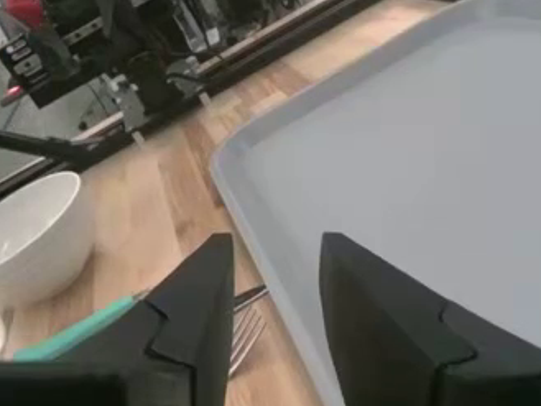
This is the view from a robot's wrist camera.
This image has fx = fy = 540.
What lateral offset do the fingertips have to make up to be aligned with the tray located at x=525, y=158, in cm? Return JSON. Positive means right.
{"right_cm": 19.0}
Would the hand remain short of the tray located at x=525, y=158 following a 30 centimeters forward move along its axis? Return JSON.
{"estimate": false}
